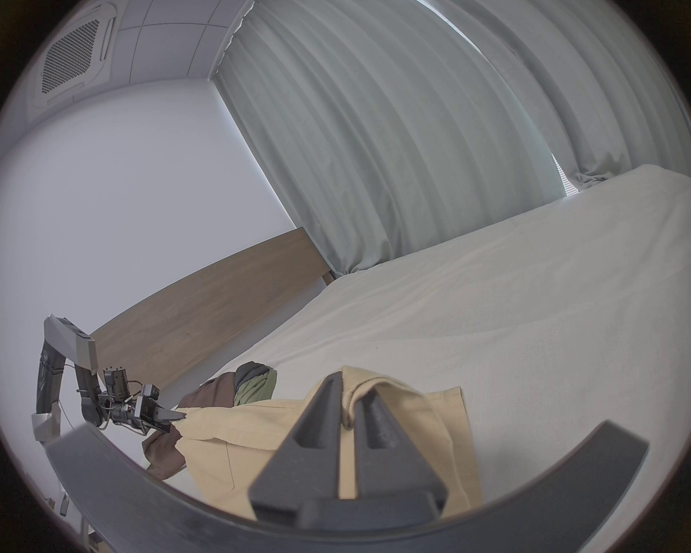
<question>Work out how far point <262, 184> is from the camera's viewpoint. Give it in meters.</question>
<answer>1.296 meters</answer>
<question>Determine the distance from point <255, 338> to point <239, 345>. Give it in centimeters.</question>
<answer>9.7 centimeters</answer>
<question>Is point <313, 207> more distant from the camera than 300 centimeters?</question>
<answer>No</answer>
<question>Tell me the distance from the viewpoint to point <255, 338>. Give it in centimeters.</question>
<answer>94.8 centimeters</answer>
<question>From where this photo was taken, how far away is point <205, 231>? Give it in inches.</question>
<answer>37.1 inches</answer>
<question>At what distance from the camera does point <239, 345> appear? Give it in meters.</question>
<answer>0.879 meters</answer>
